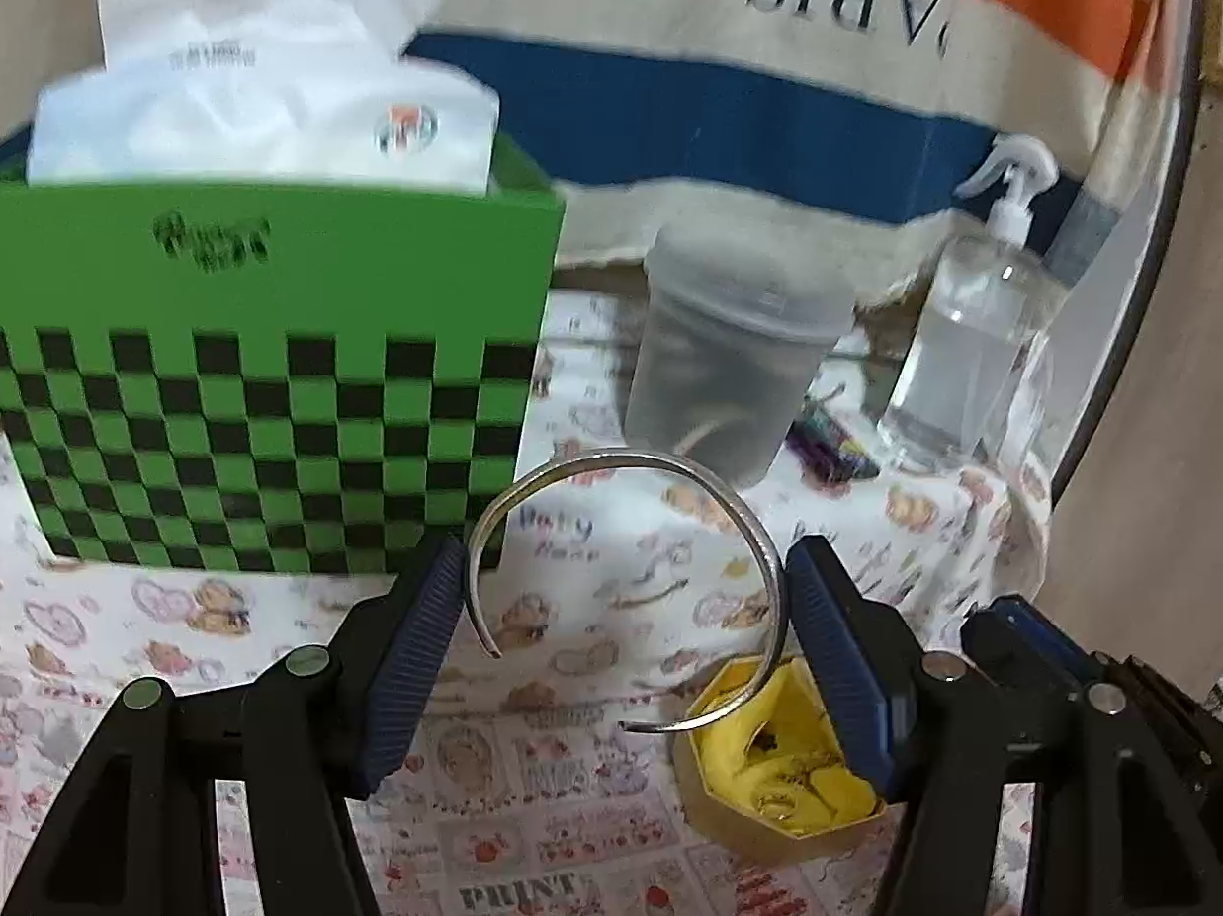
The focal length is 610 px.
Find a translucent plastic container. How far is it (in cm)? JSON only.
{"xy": [746, 307], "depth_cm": 23.1}
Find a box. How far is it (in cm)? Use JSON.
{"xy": [235, 378], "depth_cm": 13.7}
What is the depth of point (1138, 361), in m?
0.311
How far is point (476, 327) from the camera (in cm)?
15.4
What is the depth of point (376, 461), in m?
0.165
